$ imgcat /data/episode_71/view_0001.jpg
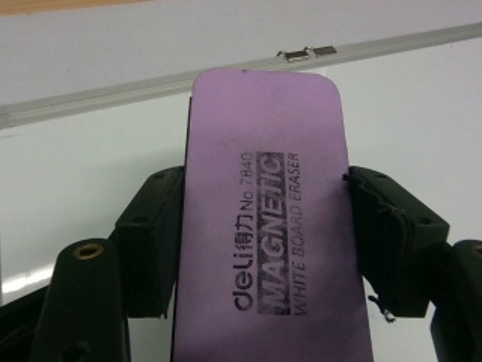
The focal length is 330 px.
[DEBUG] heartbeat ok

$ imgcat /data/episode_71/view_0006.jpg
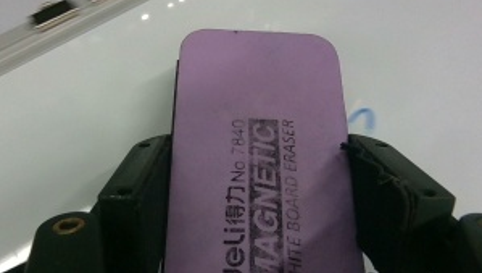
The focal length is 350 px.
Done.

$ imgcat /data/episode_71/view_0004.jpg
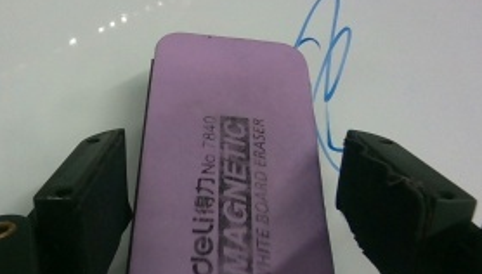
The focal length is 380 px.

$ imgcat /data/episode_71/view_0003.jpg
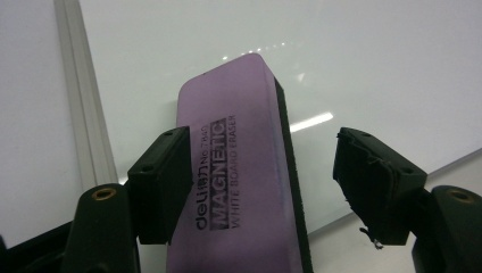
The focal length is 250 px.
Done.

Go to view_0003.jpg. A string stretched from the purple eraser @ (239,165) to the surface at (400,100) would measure 14.4 centimetres.
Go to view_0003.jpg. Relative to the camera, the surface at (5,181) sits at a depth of 13.6 centimetres.
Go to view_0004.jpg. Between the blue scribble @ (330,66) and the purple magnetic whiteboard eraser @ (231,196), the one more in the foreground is the purple magnetic whiteboard eraser.
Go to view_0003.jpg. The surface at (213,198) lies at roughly 8.7 centimetres from the camera.
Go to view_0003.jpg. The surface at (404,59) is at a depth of 18.9 centimetres.
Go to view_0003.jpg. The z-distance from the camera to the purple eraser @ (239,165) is 8.9 centimetres.
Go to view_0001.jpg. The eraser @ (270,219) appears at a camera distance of 8.5 centimetres.
